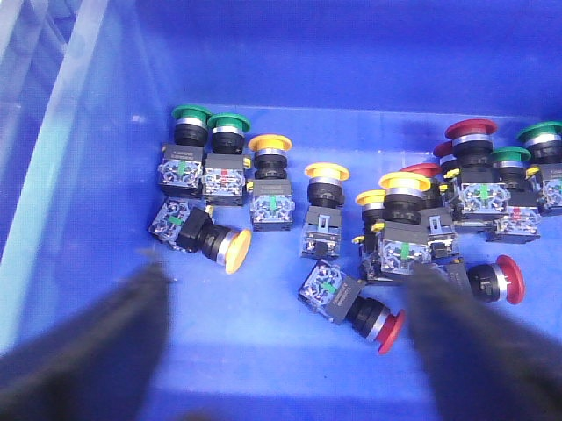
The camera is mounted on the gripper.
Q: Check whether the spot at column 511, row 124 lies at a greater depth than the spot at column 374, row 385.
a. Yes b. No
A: a. Yes
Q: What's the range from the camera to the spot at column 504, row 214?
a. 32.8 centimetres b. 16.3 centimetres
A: a. 32.8 centimetres
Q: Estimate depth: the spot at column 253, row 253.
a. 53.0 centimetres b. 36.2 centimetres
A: b. 36.2 centimetres
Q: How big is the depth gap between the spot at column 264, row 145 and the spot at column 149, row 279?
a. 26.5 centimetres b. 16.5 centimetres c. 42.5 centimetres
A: a. 26.5 centimetres
